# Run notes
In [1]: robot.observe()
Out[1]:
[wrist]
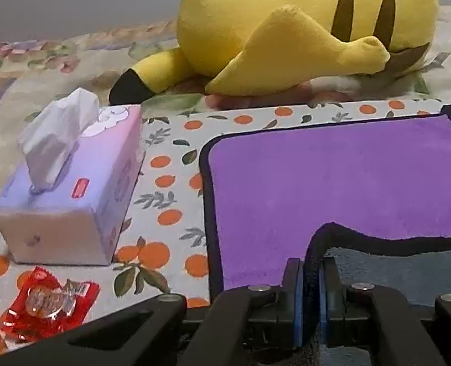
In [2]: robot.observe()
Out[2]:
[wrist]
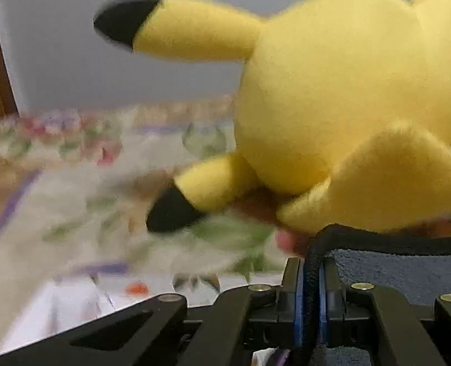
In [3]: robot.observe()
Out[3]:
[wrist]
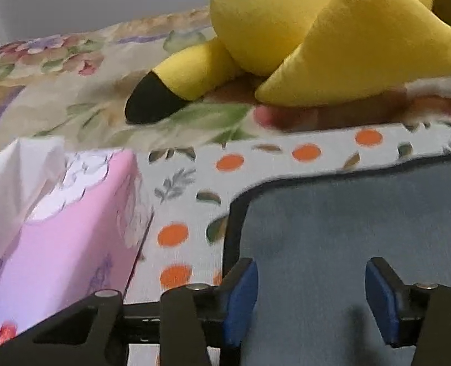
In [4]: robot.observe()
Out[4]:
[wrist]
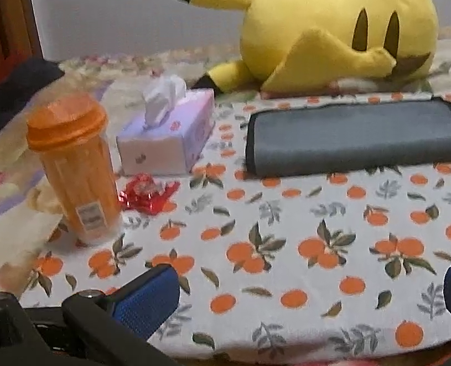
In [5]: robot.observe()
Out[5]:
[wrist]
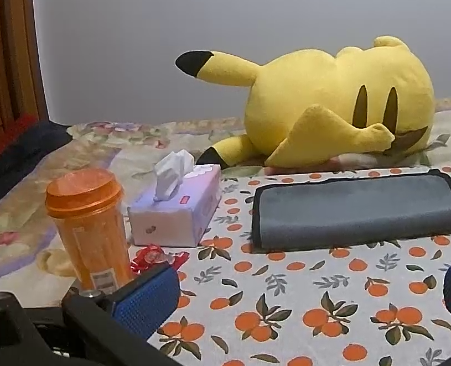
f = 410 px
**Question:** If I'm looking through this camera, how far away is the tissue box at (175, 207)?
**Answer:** 51.9 cm.

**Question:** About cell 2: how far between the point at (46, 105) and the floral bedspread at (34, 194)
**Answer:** 127.7 cm.

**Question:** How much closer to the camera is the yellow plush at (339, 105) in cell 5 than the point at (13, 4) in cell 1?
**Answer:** 70.4 cm.

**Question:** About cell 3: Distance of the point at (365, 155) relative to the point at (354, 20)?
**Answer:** 9.7 cm.

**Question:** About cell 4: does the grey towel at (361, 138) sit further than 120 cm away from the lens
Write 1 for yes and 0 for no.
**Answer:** 0

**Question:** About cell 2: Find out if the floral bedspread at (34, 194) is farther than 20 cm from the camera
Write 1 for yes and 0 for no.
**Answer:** 1

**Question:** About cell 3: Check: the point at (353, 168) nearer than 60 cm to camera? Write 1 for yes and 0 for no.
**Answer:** 1

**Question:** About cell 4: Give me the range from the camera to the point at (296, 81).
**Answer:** 69.9 cm.

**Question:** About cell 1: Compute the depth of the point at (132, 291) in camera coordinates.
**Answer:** 28.0 cm.

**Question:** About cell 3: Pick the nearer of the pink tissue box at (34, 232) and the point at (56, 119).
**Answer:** The pink tissue box at (34, 232).

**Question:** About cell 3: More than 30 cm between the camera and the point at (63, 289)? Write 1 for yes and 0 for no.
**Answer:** 0

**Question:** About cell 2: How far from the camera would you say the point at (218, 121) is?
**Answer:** 66.7 cm.

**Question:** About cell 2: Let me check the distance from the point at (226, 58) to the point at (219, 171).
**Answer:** 12.5 cm.

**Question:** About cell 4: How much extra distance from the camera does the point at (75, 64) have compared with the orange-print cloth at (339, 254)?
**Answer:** 68.6 cm.

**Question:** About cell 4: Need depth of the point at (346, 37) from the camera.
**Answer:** 69.8 cm.

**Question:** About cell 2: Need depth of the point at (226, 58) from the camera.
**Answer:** 38.0 cm.

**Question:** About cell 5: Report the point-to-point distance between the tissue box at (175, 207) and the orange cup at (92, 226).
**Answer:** 15.2 cm.

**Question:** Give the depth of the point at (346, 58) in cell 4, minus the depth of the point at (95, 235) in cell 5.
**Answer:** 26.6 cm.

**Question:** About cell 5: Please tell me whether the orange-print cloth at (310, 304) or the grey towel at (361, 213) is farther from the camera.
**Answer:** The grey towel.

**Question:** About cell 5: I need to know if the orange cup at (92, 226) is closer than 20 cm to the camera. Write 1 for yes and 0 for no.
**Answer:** 0

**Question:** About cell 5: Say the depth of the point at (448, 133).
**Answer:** 80.2 cm.

